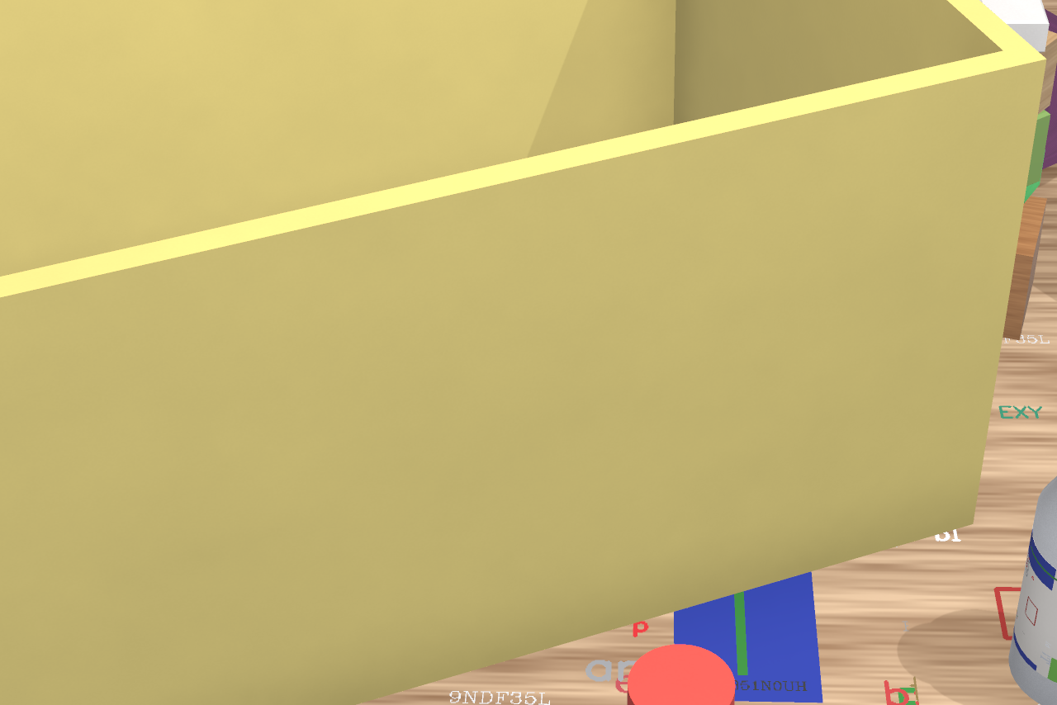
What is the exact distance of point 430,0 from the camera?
35.21 inches

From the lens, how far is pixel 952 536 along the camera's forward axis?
78.8cm

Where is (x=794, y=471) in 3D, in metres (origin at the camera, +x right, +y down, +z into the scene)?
(0.102, 0.046, 0.736)

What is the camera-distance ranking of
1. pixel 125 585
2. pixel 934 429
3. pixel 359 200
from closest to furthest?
pixel 359 200, pixel 125 585, pixel 934 429

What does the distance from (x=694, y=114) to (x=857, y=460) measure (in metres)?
0.269

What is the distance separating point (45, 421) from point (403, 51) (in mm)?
358

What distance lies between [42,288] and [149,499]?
0.094 m

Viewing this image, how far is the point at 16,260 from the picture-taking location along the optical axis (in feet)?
2.954

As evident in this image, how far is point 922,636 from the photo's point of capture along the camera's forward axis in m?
0.746

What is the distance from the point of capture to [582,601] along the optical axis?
2.420 feet

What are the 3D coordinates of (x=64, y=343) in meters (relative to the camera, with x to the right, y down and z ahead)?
(-0.141, -0.003, 0.585)

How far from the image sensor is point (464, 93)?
3.056 feet

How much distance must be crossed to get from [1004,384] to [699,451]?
0.703 feet

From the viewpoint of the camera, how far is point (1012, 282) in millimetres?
867

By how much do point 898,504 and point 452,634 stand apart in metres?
0.188

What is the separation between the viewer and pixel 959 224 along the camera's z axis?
0.687 meters

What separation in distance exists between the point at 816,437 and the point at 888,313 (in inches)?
2.28

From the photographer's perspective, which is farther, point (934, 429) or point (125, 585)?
point (934, 429)

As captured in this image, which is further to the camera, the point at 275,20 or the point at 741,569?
the point at 275,20

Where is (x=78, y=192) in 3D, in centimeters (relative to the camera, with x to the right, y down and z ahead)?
(-20.9, -7.4, 89.0)

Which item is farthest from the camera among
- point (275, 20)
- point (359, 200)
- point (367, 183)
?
point (367, 183)

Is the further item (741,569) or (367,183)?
(367,183)

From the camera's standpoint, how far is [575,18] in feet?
3.044
